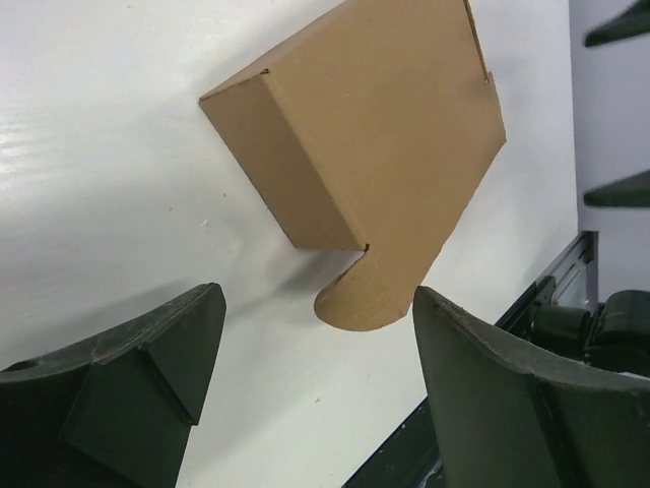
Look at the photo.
What's the camera's distance to the spot at (94, 106)?
a. 154 mm
b. 222 mm
c. 107 mm
Answer: a
At what distance from the camera does the spot at (63, 16) appear?
a. 598 mm
b. 295 mm
c. 72 mm
d. 146 mm
Answer: d
Camera-wise, the spot at (333, 331) or the spot at (319, 43), which is closer?
a. the spot at (319, 43)
b. the spot at (333, 331)
Answer: a
